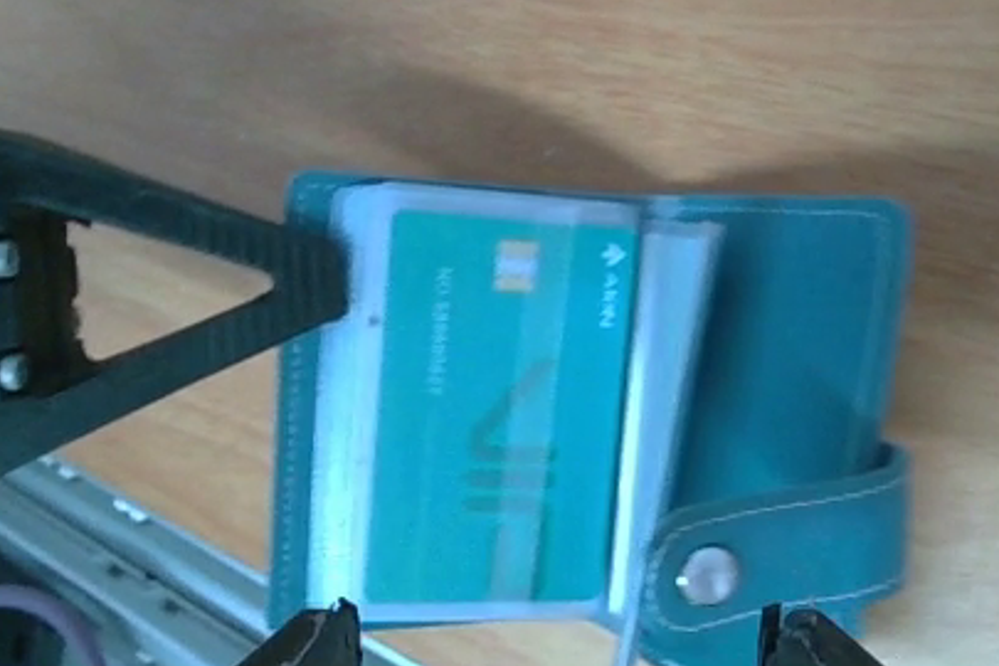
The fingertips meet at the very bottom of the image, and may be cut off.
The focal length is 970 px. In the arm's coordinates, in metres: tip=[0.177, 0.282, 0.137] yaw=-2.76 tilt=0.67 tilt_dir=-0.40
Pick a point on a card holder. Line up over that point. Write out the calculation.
Card holder: pixel (793, 489)
Spot straight below the gripper: (775, 524)
Gap right in the image ≈ 0.002 m
Gap up in the image ≈ 0.006 m
Image right, in the arm's axes = (cos(yaw), sin(yaw)) = (cos(-2.76), sin(-2.76)) = (-0.928, -0.372)
Image up, in the arm's axes = (-sin(yaw), cos(yaw)) = (0.372, -0.928)
Move = gap right · image right + gap up · image up = 0.002 · (-0.928, -0.372) + 0.006 · (0.372, -0.928) = (0.000, -0.006) m
New position = tip + move = (0.177, 0.282) + (0.000, -0.006) = (0.177, 0.276) m
Length of the move = √(0.000² + (-0.006)²) = 0.006 m
Lined up before the move (within 0.02 m)? 0.006 < 0.02, so yes
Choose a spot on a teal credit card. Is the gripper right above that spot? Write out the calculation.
Teal credit card: pixel (501, 321)
Spot straight below the gripper: (775, 524)
Gap right in the image ≈ -0.066 m
Gap up in the image ≈ 0.033 m
Image right, in the arm's axes = (cos(yaw), sin(yaw)) = (cos(-2.76), sin(-2.76)) = (-0.928, -0.372)
Image up, in the arm's axes = (-sin(yaw), cos(yaw)) = (0.372, -0.928)
Move = gap right · image right + gap up · image up = -0.066 · (-0.928, -0.372) + 0.033 · (0.372, -0.928) = (0.074, -0.006) m
New position = tip + move = (0.177, 0.282) + (0.074, -0.006) = (0.251, 0.276) m
Length of the move = √(0.074² + (-0.006)²) = 0.074 m
Lined up (within 0.02 m)? 0.074 ≥ 0.02, so no
